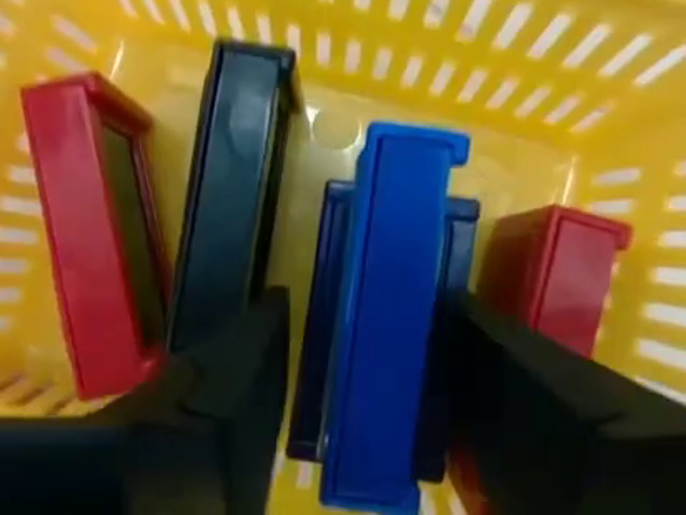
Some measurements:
Along the approach direction, how far is the red bar at 77,109 past the fingertips in cm?

1.0

My fingers vs the red bar at 77,109: how far apart, left to right in cm? Positive means right.

-5.7

